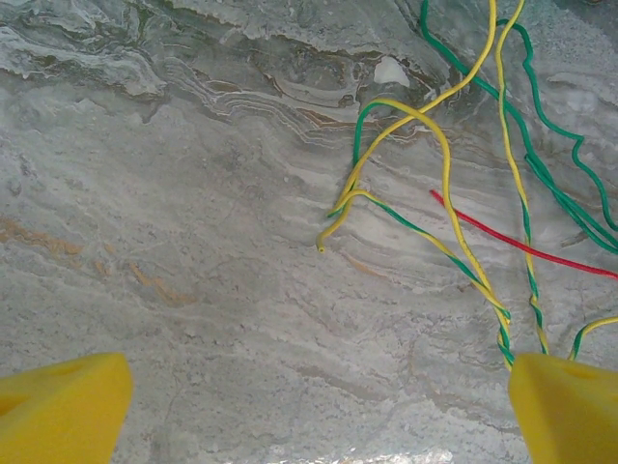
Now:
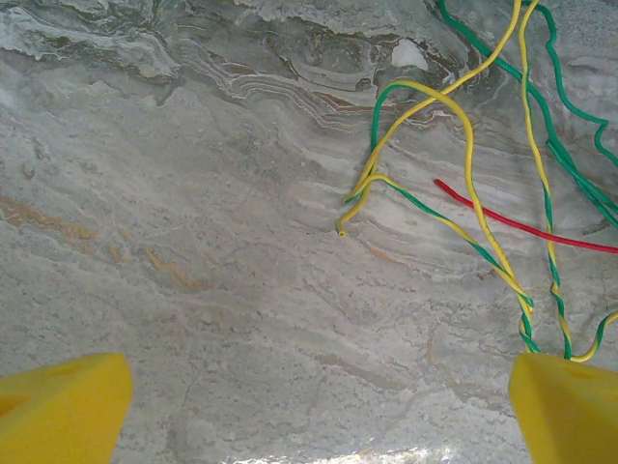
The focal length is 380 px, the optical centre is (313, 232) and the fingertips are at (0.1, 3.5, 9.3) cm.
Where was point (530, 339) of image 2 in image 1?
[508, 351]
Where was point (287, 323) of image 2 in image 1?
[269, 336]
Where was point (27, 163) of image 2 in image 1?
[13, 180]
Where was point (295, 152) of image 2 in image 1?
[279, 167]
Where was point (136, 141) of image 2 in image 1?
[122, 158]
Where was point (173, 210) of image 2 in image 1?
[158, 225]
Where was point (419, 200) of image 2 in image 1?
[400, 214]
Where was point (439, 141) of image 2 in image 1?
[420, 156]
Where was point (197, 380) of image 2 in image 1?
[181, 392]
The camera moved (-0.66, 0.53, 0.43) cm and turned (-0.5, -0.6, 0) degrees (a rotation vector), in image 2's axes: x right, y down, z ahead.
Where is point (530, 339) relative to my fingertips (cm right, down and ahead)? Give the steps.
Same point in image 1: (508, 351)
Lens distortion: small, but the parallax is too slight for a reliable depth
Estimated depth ~ 19.2 cm
Right of the camera ~ 11.1 cm
Down from the camera ~ 5.5 cm
Offset = (right, down, depth) - fingertips = (11.1, 5.5, 19.2) - (0.1, 3.5, 9.3) = (11.0, 2.0, 9.9) cm
Between the fingers? no
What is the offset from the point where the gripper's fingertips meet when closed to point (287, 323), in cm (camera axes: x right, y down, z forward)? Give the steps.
Same point in image 1: (269, 336)
Lens distortion: small
Corrected for the turn = (269, 336) rotated by (0.5, 0.6, 0) degrees = (273, 332)
Parallax in x = 273 - 287 = -14 px
Pixels from centre = 273 - 313 = -40 px
Depth = (focal length * move right - pixels from centre * move ahead) / parallax = (380 * (-0.66) - (-40) * 0.43) / (-14) = (-250.8 - (-17.2)) / (-14) = -233.6 / (-14) = 16.7 cm
Right of the camera = (x - centre x) * depth / focal length = (287 - 313) * 16.7 / 380 = -1.1 cm
Down from the camera = (y - centre y) * depth / focal length = (323 - 232) * 16.7 / 380 = 4.0 cm
Offset = (right, down, depth) - fingertips = (-1.1, 4.0, 16.7) - (0.1, 3.5, 9.3) = (-1.2, 0.5, 7.4) cm
Between the fingers? no
